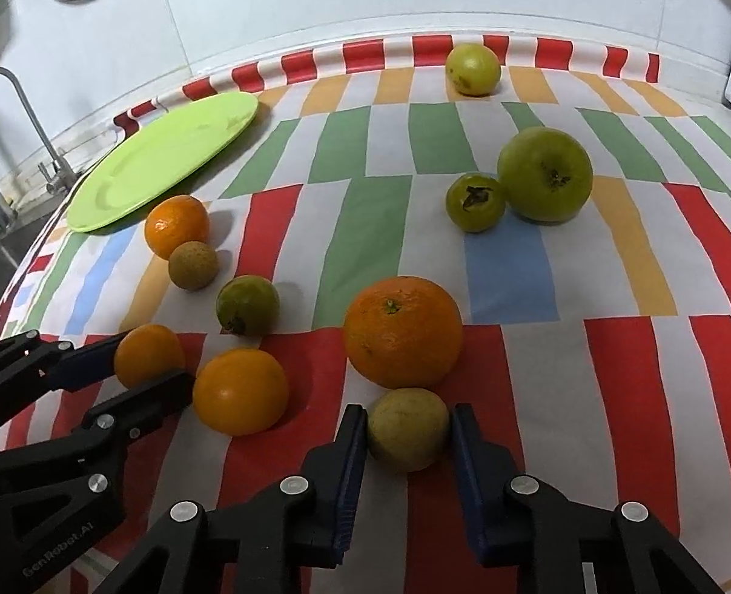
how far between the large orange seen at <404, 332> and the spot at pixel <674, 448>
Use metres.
0.115 m

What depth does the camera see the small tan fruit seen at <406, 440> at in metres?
0.103 m

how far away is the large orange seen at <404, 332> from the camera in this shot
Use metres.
0.117 m

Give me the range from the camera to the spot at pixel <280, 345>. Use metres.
0.160 m

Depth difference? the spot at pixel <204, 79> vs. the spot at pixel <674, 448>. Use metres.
0.279 m

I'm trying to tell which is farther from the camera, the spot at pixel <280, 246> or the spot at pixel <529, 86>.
The spot at pixel <529, 86>

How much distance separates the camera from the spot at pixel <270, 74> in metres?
0.372 m

